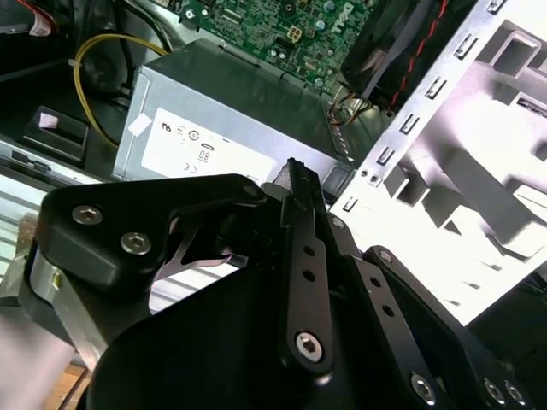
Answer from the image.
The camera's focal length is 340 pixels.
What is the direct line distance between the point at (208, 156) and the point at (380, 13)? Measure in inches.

6.5 inches

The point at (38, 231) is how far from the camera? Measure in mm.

74 millimetres

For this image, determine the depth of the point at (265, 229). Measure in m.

0.115 metres

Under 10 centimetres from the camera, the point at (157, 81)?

no

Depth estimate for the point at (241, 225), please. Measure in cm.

11.4 centimetres

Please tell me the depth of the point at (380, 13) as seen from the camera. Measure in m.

0.245 metres

